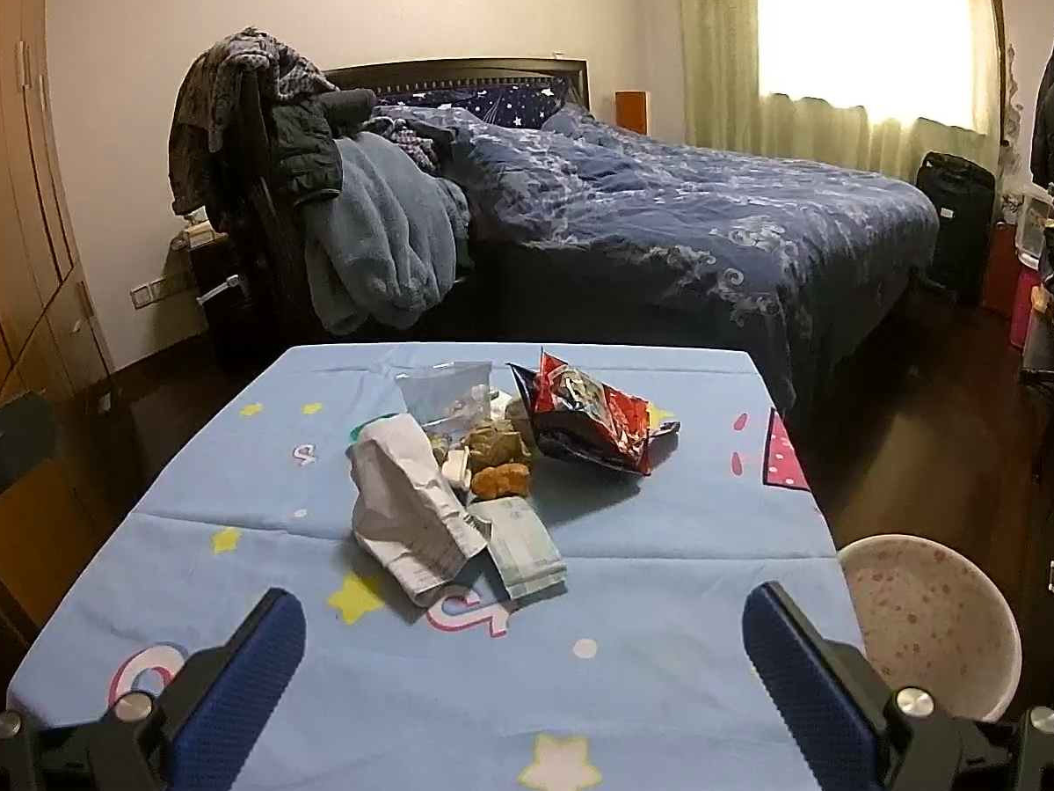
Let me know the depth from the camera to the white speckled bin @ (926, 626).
around 16.6 in
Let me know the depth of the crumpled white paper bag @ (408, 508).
around 13.1 in
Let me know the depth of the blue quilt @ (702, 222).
around 32.9 in
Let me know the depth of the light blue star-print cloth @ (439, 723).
around 9.7 in
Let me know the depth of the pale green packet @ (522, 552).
around 12.8 in
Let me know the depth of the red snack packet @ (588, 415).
around 15.2 in
